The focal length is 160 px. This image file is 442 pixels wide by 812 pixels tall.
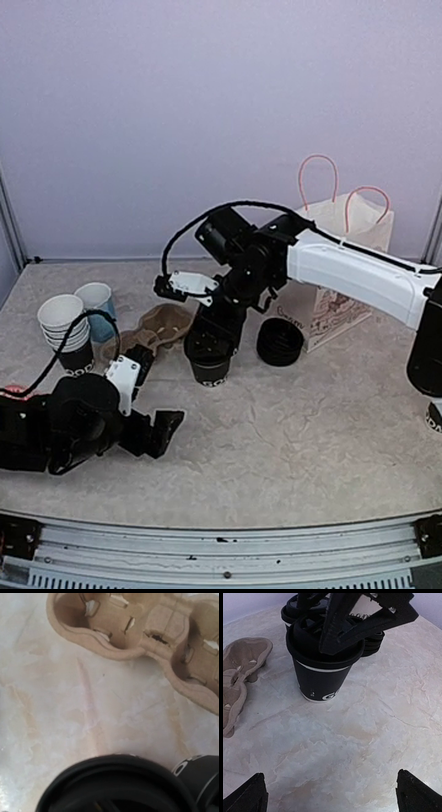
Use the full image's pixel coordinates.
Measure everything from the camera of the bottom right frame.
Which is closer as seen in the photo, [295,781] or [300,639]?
[300,639]

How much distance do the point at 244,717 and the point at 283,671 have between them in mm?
112

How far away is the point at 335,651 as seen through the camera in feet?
0.442

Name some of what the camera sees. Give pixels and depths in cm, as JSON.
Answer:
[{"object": "cup", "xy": [320, 672], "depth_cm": 16.9}, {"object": "carrier", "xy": [226, 689], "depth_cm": 21.2}]

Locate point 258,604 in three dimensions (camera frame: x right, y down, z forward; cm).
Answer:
(-25.5, -34.1, 44.9)

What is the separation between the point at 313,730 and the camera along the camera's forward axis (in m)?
0.226

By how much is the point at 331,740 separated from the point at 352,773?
0.053m

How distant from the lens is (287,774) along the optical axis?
187 millimetres

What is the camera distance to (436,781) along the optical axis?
18.8 centimetres

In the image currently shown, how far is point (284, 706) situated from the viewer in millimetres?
243

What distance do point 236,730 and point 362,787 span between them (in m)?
0.199

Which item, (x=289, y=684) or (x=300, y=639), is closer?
(x=300, y=639)

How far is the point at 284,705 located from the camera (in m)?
0.245

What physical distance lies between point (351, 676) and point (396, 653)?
0.145 meters

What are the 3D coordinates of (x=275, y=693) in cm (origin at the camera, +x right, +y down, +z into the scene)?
(-9.4, -1.6, 25.7)

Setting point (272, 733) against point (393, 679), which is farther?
point (393, 679)

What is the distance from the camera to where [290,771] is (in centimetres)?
18.9

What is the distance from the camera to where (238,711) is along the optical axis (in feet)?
0.603
